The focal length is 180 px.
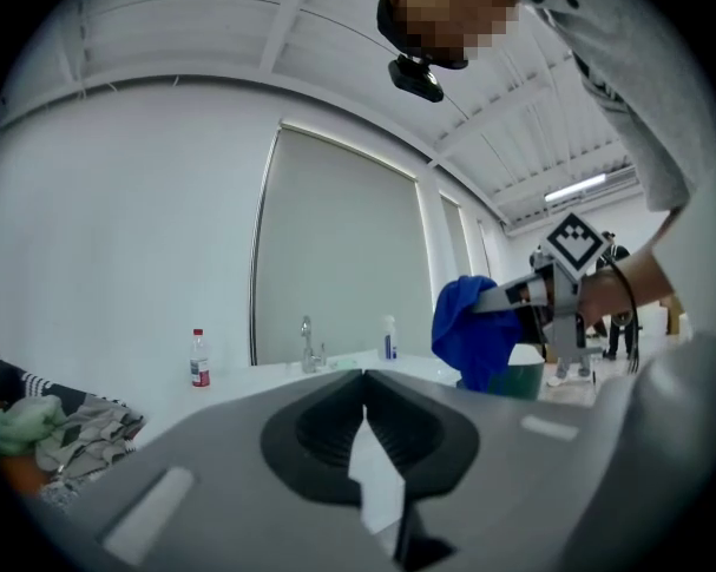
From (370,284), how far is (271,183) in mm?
981

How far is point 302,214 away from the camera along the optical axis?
3.582 ft

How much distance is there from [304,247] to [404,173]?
4.971 feet

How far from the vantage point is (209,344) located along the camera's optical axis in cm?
60.6

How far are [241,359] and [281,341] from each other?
0.882 feet

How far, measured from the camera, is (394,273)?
1437mm

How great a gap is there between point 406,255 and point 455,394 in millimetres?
1566

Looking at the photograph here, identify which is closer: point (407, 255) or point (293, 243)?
point (293, 243)

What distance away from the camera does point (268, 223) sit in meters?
0.971

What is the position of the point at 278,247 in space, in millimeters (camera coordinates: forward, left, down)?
(988, 467, -229)

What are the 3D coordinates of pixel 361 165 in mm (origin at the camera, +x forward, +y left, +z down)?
(1457, -31, -1116)

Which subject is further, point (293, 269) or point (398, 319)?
point (398, 319)

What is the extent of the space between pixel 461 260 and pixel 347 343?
1913mm

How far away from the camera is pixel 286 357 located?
36.14 inches

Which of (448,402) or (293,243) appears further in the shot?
(293,243)

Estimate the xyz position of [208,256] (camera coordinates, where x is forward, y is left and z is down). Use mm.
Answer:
(657, 672, -129)

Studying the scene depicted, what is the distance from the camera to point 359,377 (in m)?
0.099

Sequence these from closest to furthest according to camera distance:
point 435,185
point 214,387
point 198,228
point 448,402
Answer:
point 448,402, point 214,387, point 198,228, point 435,185

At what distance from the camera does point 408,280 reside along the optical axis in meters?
1.515

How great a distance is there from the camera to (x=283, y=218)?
1023 millimetres

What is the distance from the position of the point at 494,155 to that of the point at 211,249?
10.514ft

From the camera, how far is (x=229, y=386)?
491 millimetres

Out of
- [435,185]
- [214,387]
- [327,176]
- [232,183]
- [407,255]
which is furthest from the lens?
[435,185]
